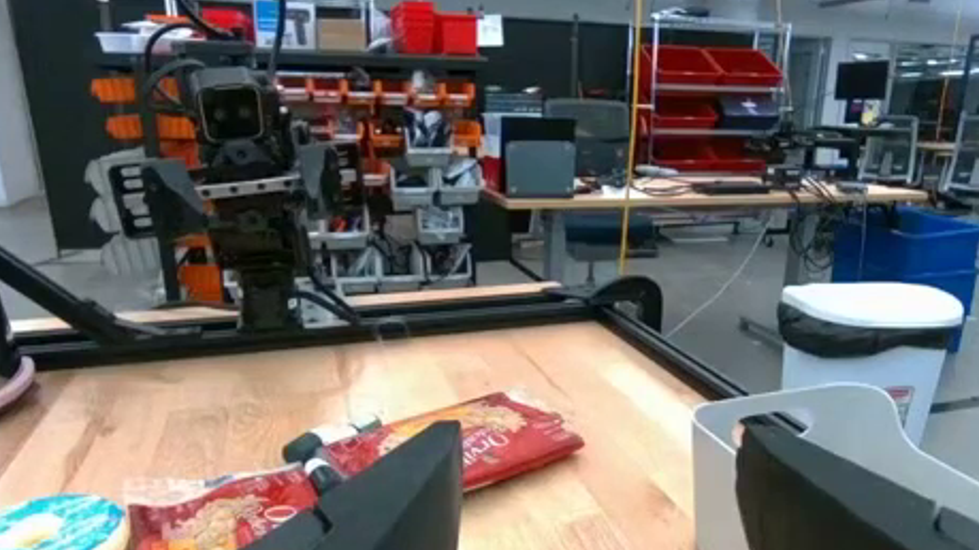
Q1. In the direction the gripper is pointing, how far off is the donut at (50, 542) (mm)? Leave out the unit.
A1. 194

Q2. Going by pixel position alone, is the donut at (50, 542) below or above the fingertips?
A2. below

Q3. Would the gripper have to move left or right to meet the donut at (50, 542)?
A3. left

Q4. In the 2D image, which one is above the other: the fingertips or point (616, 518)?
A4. the fingertips

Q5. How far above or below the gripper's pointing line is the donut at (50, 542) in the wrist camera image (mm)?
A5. 167 down

